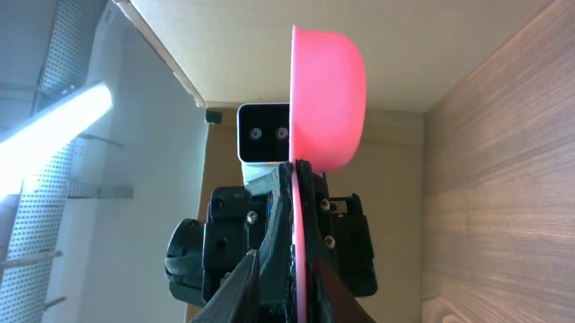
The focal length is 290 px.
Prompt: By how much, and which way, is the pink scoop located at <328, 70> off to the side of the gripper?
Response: right: 0.7 inches

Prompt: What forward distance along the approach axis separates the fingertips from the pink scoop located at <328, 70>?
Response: 2.3 inches

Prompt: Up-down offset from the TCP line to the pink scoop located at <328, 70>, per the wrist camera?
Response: up: 2.2 inches

